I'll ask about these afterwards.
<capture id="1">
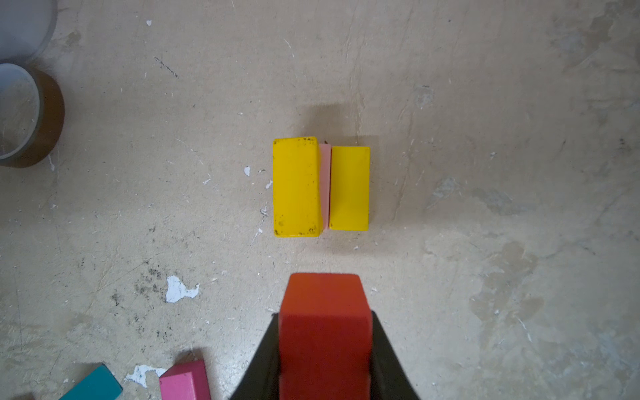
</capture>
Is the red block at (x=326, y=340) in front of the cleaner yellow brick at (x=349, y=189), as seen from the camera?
Yes.

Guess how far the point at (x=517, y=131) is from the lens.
The camera is 0.168 m from the point at (x=517, y=131).

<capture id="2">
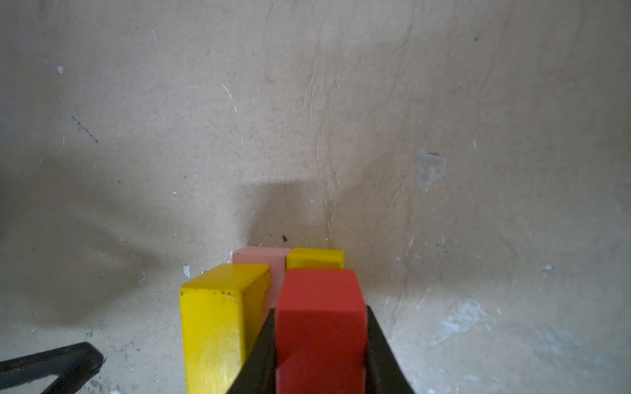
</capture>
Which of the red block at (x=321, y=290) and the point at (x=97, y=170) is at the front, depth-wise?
The red block at (x=321, y=290) sits closer.

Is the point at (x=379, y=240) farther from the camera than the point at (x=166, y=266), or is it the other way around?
The farther one is the point at (x=166, y=266).

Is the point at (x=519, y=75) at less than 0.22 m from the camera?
Yes.

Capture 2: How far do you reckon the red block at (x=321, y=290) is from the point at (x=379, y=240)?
approx 0.047 m

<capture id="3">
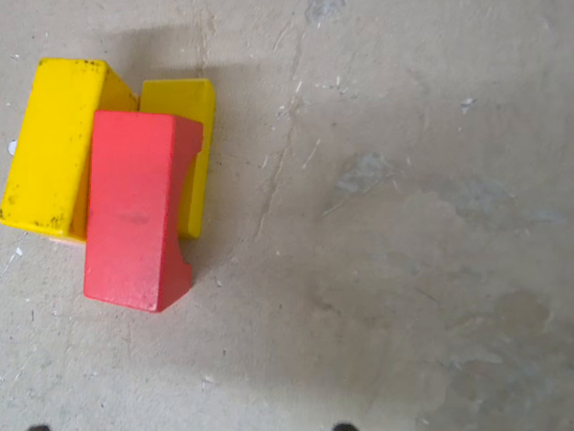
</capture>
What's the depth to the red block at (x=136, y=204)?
Maybe 0.130 m.

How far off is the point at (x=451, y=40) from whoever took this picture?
Maybe 0.174 m.

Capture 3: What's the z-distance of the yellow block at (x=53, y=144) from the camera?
Around 0.129 m.

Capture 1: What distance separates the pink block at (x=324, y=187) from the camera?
I'd say 0.156 m.

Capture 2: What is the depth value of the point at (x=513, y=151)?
I'd say 0.103 m.

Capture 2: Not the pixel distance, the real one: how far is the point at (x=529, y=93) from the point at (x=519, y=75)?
Roughly 0.009 m in a straight line.

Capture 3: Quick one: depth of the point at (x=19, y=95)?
Somewhere near 0.187 m.

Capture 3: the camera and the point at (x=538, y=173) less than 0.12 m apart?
No.

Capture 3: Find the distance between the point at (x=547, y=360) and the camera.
Maybe 0.151 m.

